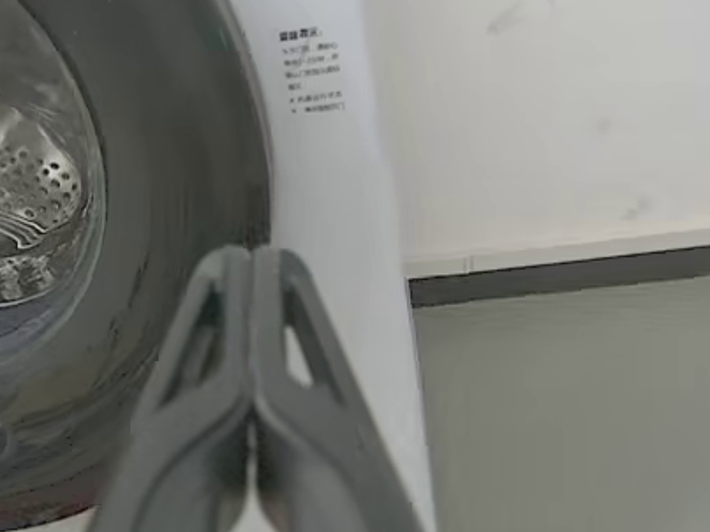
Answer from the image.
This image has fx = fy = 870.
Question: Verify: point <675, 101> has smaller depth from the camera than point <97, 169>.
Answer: no

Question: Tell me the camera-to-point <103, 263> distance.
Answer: 19.6in

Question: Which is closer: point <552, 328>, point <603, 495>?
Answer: point <603, 495>

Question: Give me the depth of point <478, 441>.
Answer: 37.7in

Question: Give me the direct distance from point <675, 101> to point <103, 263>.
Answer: 31.8in

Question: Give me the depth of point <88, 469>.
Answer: 20.6in

